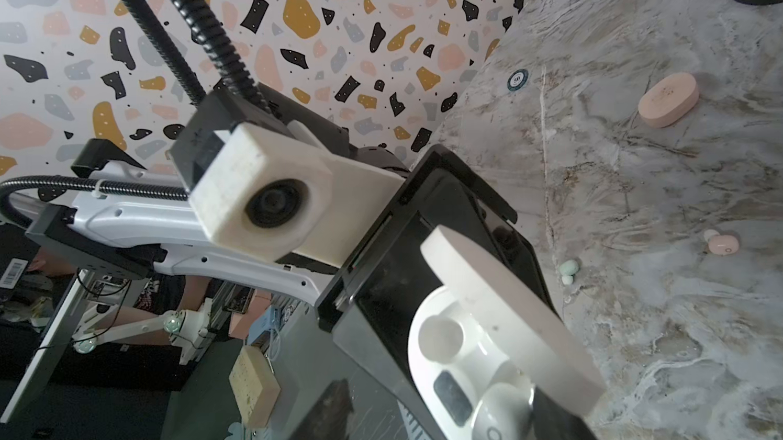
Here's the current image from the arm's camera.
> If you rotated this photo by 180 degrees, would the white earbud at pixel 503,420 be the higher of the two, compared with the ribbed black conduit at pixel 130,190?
yes
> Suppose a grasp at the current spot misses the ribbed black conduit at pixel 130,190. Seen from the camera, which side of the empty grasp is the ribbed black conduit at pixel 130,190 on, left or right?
left
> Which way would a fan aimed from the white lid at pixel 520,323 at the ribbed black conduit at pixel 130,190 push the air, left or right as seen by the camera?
left
